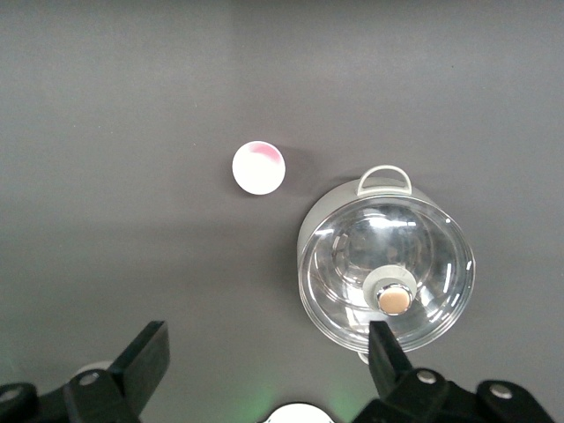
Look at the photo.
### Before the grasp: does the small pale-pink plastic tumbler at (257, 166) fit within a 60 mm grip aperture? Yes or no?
No.

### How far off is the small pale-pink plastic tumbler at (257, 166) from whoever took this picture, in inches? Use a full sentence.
The distance from the camera to the small pale-pink plastic tumbler at (257, 166) is 21.7 in.

